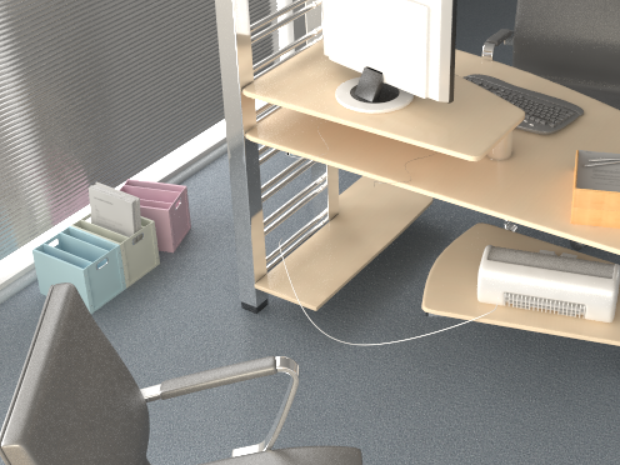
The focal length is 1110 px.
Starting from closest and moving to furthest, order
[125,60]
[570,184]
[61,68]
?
[570,184] → [61,68] → [125,60]

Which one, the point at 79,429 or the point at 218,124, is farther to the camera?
the point at 218,124

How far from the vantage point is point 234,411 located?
358cm

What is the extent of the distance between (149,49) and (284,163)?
2.58 feet

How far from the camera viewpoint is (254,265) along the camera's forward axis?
3.88 m

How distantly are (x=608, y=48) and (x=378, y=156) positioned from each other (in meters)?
1.29

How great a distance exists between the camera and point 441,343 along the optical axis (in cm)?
381

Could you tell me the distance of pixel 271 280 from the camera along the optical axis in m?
3.93

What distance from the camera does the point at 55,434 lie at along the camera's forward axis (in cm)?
212

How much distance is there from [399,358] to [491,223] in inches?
36.5

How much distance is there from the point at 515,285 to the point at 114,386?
1466 millimetres

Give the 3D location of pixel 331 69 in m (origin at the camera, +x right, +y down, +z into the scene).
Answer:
(0.07, -0.53, 3.61)

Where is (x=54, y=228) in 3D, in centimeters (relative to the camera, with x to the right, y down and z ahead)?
(-99, -2, 443)

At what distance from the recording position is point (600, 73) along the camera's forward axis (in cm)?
426

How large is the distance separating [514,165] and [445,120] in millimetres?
268

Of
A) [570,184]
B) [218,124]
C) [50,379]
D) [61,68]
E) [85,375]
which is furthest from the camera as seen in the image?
[218,124]

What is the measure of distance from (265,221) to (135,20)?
1.07 meters

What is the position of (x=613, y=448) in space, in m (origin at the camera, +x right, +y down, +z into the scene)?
(0.93, 0.66, 3.36)

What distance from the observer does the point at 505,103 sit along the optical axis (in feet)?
11.1

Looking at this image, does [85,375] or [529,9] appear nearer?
[85,375]

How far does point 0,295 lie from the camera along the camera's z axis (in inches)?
162

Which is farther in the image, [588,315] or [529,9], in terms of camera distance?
[529,9]

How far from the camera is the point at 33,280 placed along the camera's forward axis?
4.22 m
